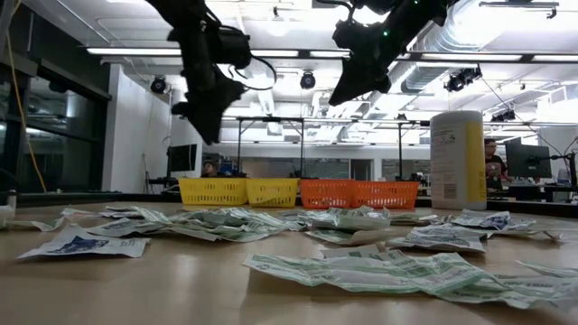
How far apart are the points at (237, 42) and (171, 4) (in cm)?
12.8
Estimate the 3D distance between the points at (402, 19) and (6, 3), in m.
0.564
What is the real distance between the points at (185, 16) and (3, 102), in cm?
30.3
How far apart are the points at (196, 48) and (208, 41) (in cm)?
3.2
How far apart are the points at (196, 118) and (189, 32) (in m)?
0.155
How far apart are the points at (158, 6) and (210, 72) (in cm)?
14.8
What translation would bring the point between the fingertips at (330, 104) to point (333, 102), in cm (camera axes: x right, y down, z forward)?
0.3, -0.1, -0.9
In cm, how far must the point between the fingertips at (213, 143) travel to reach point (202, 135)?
2.5
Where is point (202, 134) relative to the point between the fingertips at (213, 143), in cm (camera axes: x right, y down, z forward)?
-2.1, -1.7, -0.1
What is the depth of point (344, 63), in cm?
47.8
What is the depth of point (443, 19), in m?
0.440
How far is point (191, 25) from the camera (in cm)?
55.7
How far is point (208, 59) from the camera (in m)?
0.547
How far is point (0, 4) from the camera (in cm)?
39.9
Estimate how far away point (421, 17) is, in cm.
44.0
